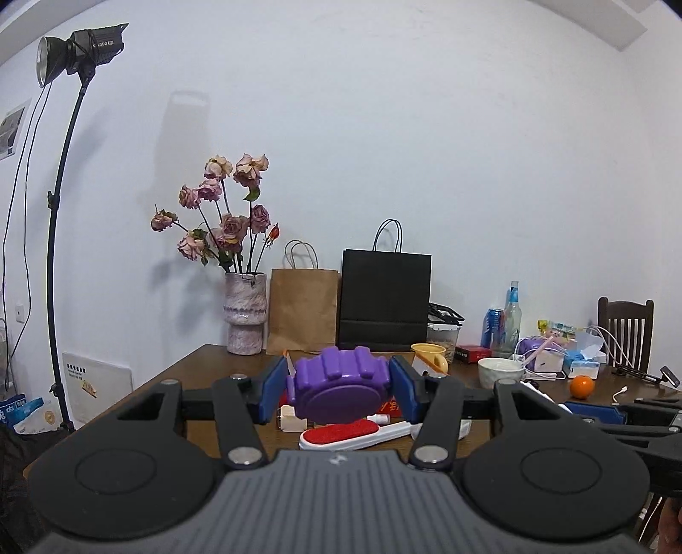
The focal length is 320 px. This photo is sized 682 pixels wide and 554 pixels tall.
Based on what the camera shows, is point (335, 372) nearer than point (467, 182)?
Yes

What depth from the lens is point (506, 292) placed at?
1012mm

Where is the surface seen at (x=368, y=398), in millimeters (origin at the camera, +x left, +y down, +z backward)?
(-12, 49, -131)

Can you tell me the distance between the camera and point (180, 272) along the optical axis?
990 mm

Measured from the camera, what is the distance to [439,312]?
2.967ft

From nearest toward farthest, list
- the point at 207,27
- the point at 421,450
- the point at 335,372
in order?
1. the point at 421,450
2. the point at 335,372
3. the point at 207,27

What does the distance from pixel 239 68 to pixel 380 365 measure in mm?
1236

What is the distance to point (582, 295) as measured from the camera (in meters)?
1.02

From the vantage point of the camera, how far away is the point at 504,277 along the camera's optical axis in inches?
39.72

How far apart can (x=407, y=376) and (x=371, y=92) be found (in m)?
1.11

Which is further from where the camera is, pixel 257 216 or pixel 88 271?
pixel 88 271

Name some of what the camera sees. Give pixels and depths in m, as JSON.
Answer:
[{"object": "desk", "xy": [188, 375], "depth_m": 0.670}, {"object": "purple lid", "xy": [341, 391], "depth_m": 0.128}]

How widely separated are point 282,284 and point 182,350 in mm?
446

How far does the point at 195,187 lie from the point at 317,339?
65.3 centimetres

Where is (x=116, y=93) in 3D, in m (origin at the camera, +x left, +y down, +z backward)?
(0.970, -0.830, -0.935)

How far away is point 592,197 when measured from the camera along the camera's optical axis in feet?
3.25

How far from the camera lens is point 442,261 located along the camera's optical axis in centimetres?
100.3

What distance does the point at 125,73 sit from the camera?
929 mm
